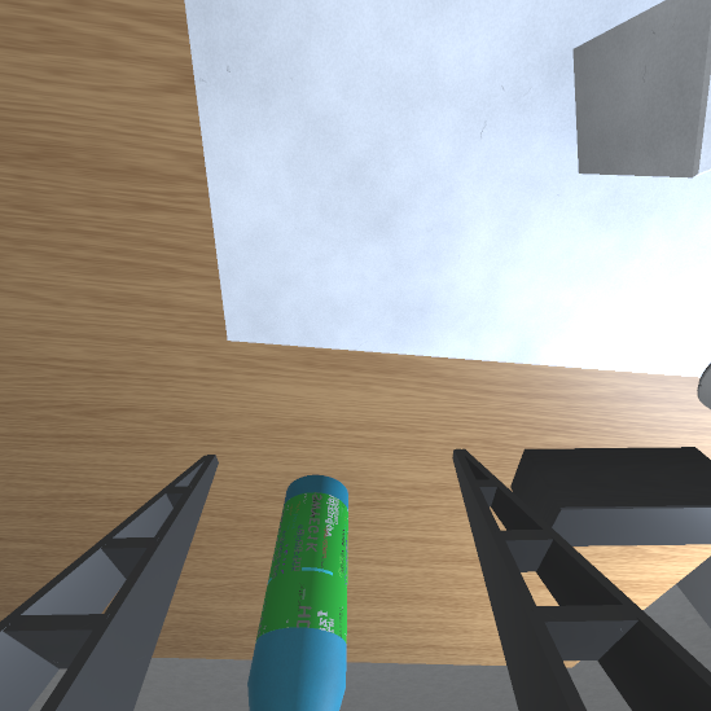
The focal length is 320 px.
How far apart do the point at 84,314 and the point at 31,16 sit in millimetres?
117

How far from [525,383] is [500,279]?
73 mm

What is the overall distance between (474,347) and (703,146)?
0.11 metres

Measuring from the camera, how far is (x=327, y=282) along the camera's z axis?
0.16 metres

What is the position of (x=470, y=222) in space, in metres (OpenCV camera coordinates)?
(0.054, -0.062, 0.149)

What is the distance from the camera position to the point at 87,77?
122 mm

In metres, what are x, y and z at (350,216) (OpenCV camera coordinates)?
(-0.002, -0.064, 0.147)

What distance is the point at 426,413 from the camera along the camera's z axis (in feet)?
0.68

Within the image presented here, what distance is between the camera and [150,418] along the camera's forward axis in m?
0.21

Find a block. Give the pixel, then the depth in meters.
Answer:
(623, 495), 0.192 meters

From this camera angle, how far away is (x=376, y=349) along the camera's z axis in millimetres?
183

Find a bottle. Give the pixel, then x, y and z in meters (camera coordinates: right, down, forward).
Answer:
(304, 609), at (-0.026, 0.132, 0.166)

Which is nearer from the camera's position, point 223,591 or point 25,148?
point 25,148

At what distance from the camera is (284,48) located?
0.12 m

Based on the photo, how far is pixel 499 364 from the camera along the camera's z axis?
0.19 m

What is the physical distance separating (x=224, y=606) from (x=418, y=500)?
0.870ft

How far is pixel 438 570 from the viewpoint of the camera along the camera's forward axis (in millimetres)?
310

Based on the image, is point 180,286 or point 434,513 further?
point 434,513

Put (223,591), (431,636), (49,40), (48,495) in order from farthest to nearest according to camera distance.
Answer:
(431,636) > (223,591) > (48,495) > (49,40)
